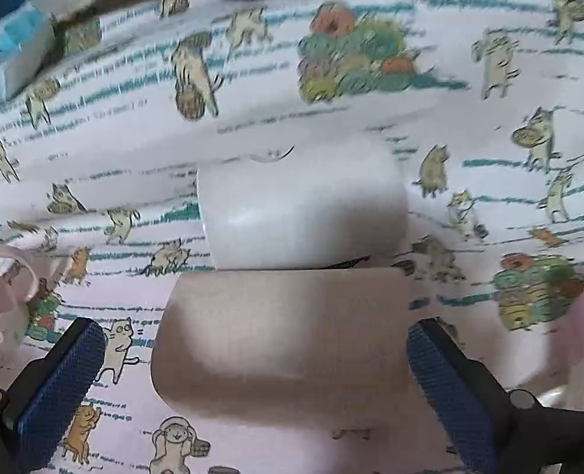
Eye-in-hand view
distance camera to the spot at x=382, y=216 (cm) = 19.5
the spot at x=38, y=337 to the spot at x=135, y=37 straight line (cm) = 25.0
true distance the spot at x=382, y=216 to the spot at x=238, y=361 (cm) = 11.0
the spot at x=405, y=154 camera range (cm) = 25.7
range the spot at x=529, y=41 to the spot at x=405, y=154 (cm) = 12.8
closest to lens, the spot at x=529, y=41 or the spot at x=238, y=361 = spot at x=238, y=361
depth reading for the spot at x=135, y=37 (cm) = 22.2
